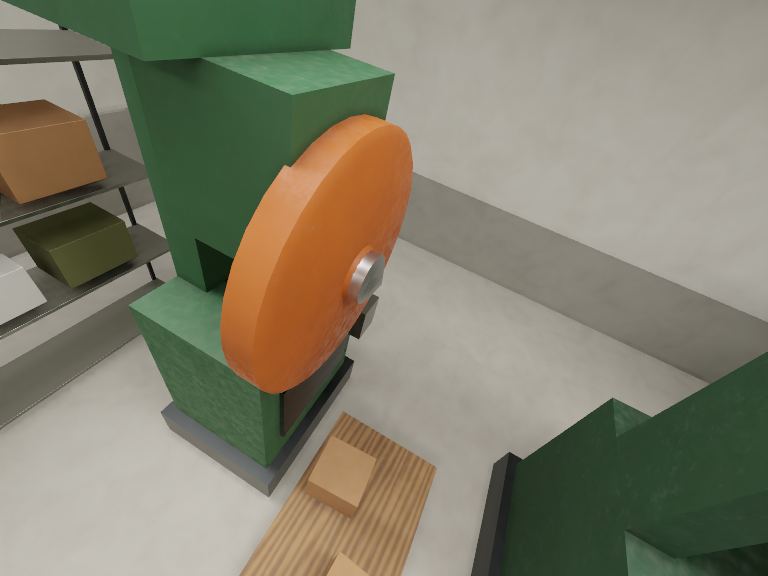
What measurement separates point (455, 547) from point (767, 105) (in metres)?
4.144

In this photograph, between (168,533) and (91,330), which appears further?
(91,330)

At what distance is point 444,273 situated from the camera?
4.456 meters

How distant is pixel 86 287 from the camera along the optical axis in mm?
2264

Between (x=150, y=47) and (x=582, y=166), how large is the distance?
374.0cm

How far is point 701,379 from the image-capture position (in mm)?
4046

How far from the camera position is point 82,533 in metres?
1.920

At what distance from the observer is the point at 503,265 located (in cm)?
434.7

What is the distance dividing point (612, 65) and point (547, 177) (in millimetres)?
1042

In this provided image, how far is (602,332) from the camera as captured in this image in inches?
168.01

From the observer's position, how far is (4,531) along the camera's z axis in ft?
6.096

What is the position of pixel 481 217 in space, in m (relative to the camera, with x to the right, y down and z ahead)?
(1.228, -0.888, 4.110)

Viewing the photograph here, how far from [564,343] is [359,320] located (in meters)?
3.012

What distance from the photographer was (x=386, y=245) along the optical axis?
1723 millimetres

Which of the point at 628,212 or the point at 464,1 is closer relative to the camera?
the point at 464,1

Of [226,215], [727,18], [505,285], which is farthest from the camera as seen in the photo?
[505,285]

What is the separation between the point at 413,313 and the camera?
3.788 meters

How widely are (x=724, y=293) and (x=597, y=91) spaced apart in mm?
2512

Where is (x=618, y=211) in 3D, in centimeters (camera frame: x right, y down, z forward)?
(247.0, -80.6, 343.8)

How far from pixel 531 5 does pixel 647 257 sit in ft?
9.034

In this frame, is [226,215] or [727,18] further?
[727,18]

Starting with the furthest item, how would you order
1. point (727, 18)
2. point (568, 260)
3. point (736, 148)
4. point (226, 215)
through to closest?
point (568, 260) → point (736, 148) → point (727, 18) → point (226, 215)

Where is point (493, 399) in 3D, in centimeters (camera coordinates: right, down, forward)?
(107.1, 109.0, 319.2)
